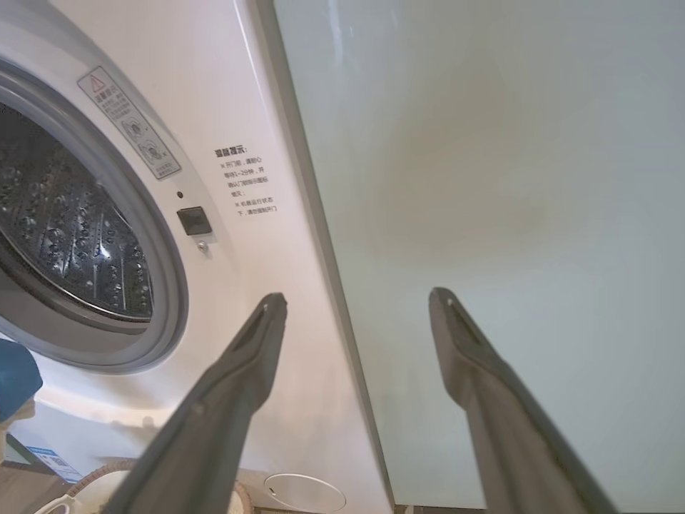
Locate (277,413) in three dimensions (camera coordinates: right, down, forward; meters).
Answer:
(-0.068, 0.163, 0.364)

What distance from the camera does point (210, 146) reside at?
0.221 m

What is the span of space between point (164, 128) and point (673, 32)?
29.0cm

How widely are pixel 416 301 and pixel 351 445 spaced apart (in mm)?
208

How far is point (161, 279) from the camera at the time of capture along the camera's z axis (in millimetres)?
314

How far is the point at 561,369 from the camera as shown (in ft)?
0.885

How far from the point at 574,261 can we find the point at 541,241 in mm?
28

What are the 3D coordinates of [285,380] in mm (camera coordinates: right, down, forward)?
(-54, 117, 331)

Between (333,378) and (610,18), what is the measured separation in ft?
1.020

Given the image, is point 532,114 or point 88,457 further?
point 88,457

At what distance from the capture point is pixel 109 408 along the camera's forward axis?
451 mm

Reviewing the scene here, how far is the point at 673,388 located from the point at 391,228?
0.272 m

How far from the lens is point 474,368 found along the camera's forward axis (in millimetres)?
75

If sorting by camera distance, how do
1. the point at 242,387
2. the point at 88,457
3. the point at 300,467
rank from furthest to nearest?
the point at 88,457 > the point at 300,467 > the point at 242,387

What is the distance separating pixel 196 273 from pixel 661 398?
0.408m

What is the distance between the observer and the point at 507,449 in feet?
0.204

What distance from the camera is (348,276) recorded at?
25.6 centimetres

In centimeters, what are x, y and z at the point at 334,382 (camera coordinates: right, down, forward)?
(-0.8, 11.5, 32.1)

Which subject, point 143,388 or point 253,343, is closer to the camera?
point 253,343

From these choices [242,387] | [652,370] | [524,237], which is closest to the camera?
[242,387]

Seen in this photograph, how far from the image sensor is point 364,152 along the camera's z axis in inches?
8.15

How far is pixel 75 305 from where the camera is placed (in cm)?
45.7

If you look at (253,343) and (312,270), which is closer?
(253,343)
